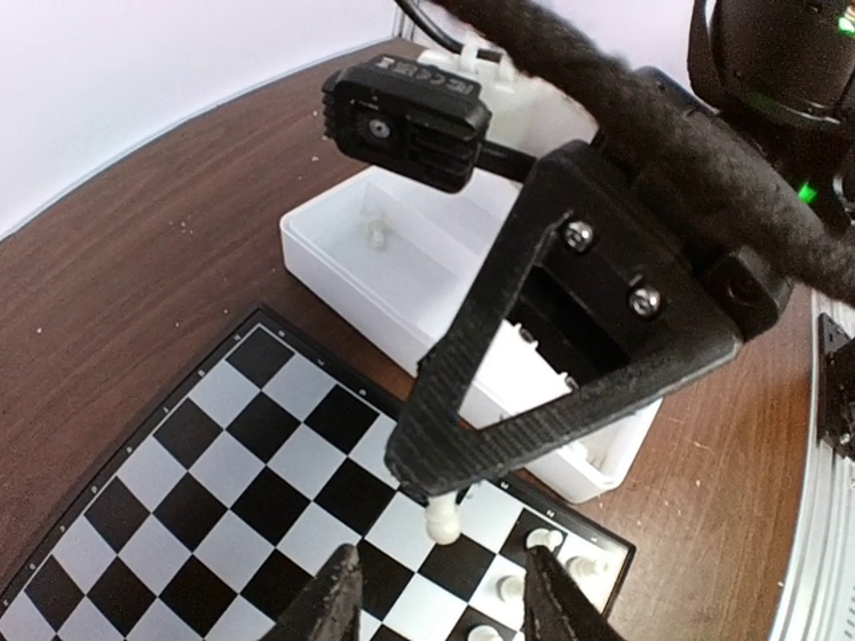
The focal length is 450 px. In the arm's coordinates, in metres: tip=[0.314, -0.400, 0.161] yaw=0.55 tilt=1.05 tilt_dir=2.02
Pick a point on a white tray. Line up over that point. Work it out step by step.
White tray: pixel (390, 250)
Where the gripper would land: (396, 589)
Offset right in the image ≈ -0.016 m
Offset up in the image ≈ 0.235 m
Image right, in the arm's axes = (cos(yaw), sin(yaw)) = (cos(0.55), sin(0.55)) = (0.853, 0.523)
Image up, in the arm's axes = (-sin(yaw), cos(yaw)) = (-0.523, 0.853)
Move = offset right × image right + offset up × image up = -0.016 × (0.853, 0.523) + 0.235 × (-0.523, 0.853) = (-0.137, 0.192) m
Goal = tip + move = (0.314, -0.400) + (-0.137, 0.192) = (0.177, -0.208) m
Length of the move = √((-0.137)² + 0.192²) = 0.236 m
Lined up already (within 0.02 m)? 0.236 ≥ 0.02, so no
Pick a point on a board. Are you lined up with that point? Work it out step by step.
Board: pixel (254, 473)
Where the gripper would land: (396, 589)
Offset right in the image ≈ -0.078 m
Offset up in the image ≈ 0.053 m
Image right, in the arm's axes = (cos(yaw), sin(yaw)) = (cos(0.55), sin(0.55)) = (0.853, 0.523)
Image up, in the arm's axes = (-sin(yaw), cos(yaw)) = (-0.523, 0.853)
Move = offset right × image right + offset up × image up = -0.078 × (0.853, 0.523) + 0.053 × (-0.523, 0.853) = (-0.094, 0.004) m
Goal = tip + move = (0.314, -0.400) + (-0.094, 0.004) = (0.220, -0.396) m
Length of the move = √((-0.094)² + 0.004²) = 0.094 m
Lined up (within 0.02 m)? 0.094 ≥ 0.02, so no
